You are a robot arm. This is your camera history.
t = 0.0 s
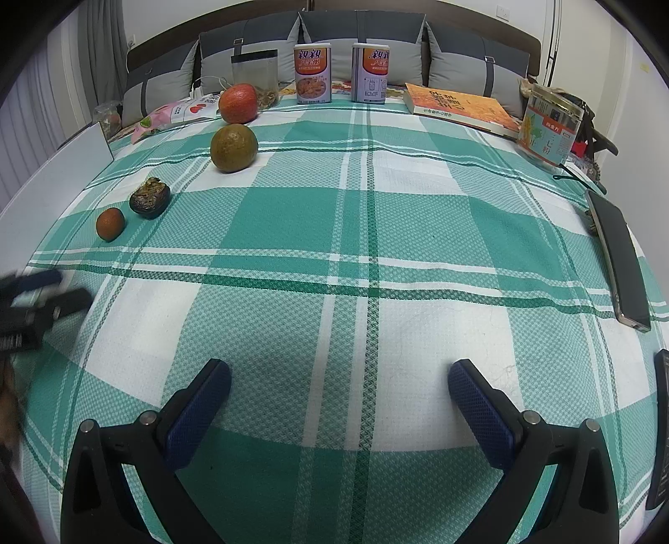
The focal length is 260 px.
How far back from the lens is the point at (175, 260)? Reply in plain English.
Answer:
Roughly 14.9 cm.
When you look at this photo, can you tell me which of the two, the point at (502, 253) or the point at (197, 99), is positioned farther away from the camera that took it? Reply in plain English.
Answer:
It would be the point at (197, 99).
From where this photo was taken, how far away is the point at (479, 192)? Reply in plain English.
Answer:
Maybe 19.5 cm.
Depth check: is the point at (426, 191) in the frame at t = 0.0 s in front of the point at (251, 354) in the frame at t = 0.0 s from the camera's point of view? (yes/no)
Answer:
no
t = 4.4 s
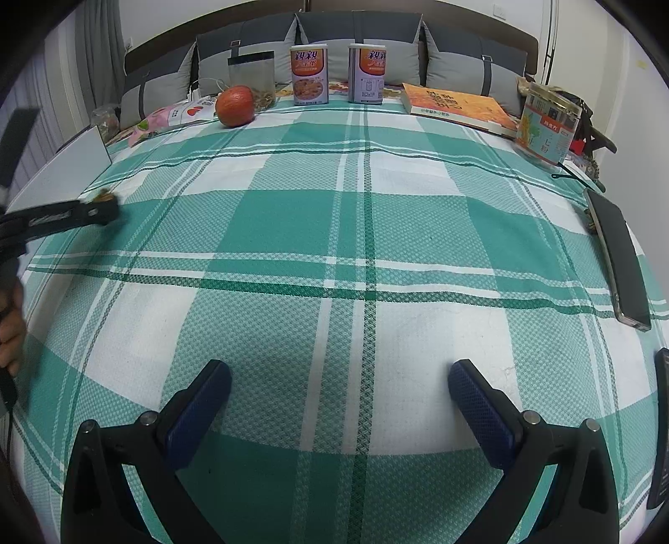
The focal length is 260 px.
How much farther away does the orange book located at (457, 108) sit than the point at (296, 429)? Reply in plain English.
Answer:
23.0 cm farther.
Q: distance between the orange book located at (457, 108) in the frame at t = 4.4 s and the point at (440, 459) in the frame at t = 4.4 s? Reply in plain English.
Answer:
Estimated: 47.3 cm.
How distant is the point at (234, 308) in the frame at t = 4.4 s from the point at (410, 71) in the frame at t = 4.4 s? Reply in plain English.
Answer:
Around 130.3 cm, point to point.
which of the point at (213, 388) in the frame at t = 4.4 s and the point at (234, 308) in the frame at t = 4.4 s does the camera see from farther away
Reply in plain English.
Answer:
The point at (234, 308) in the frame at t = 4.4 s, I'd say.
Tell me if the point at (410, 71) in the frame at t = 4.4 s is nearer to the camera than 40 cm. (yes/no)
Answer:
no
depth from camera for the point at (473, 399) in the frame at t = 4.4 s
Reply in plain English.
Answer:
8.0 cm, roughly.
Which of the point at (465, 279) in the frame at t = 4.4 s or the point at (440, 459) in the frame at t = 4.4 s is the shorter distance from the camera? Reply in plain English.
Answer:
The point at (440, 459) in the frame at t = 4.4 s is nearer the lens.
